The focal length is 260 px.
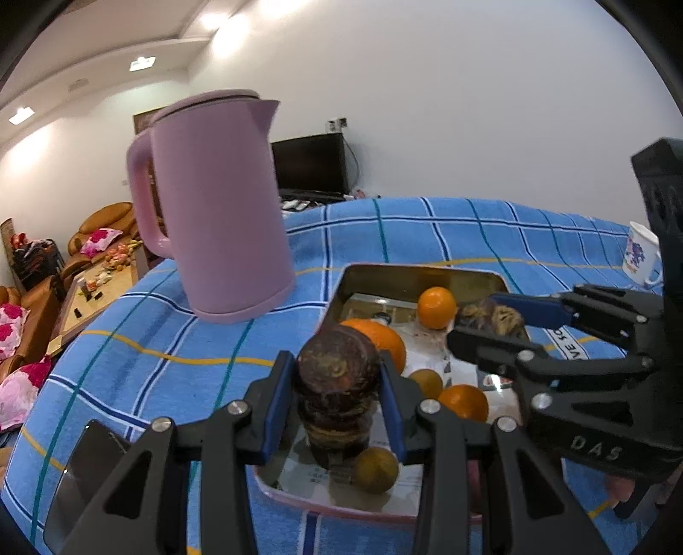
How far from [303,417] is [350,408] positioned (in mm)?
36

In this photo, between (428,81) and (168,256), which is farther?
(428,81)

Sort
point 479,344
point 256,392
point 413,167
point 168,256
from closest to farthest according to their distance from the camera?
point 256,392 < point 479,344 < point 168,256 < point 413,167

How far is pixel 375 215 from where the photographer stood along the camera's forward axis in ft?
1.169

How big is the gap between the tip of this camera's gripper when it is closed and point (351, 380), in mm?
34

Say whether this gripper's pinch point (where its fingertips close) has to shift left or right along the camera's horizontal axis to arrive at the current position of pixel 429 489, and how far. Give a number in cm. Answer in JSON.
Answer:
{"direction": "right", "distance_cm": 2.4}

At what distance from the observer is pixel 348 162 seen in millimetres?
1683

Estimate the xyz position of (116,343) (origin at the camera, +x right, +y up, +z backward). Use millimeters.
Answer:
(-224, -53, -195)

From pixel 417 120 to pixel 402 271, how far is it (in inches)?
57.29

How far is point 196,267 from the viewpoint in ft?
0.755

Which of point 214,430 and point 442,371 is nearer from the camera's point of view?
point 214,430

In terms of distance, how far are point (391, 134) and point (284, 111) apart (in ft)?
3.469

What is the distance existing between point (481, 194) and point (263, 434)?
1520 mm

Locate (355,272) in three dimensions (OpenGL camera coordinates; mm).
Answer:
(20, 19, -240)

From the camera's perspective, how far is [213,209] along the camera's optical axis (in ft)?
0.670

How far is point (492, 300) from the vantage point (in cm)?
13.1

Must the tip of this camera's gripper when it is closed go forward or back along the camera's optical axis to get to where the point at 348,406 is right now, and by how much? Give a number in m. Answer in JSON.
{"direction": "back", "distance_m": 0.034}

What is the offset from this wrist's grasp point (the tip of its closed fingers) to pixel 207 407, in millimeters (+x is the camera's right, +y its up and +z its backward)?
(-96, -52, -35)

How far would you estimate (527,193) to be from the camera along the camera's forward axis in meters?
1.007

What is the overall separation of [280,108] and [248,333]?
231.3cm

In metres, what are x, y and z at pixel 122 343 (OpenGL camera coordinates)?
(-0.219, -0.053, -0.199)

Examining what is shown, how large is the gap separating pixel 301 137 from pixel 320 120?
0.206m

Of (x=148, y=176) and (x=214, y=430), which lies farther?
(x=148, y=176)

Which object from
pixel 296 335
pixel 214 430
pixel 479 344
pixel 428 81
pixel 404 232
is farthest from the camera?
pixel 428 81

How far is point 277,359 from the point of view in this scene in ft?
0.355

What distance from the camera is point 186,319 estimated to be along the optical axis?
0.262m

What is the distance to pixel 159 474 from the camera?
4.4cm
